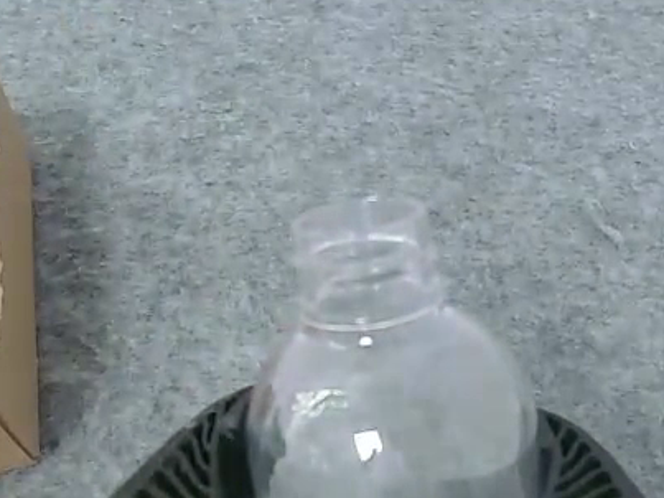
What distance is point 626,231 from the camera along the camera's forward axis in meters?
0.301

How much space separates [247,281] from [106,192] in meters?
0.085

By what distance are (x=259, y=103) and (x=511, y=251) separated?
147mm

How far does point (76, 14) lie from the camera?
43.1 centimetres

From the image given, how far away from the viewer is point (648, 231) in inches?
11.81

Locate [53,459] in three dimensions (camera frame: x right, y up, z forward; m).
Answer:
(-0.094, -0.071, 0.257)

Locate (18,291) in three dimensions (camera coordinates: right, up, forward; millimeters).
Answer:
(-112, -16, 279)

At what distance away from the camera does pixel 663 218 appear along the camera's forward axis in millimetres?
303

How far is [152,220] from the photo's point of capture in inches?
12.58

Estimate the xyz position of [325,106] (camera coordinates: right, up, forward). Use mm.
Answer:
(-3, 68, 361)

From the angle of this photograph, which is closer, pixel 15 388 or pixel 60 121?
pixel 15 388

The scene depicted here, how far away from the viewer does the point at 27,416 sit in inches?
10.05

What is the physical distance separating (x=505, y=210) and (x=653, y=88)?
0.112 metres

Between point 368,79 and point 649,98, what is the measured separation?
0.136 meters

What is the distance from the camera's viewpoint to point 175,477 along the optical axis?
0.107 metres

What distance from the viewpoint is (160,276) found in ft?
0.982

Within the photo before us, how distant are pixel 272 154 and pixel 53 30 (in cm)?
16.4

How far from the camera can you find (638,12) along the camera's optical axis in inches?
15.68

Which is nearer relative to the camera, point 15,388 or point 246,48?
point 15,388

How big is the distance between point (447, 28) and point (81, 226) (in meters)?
0.210
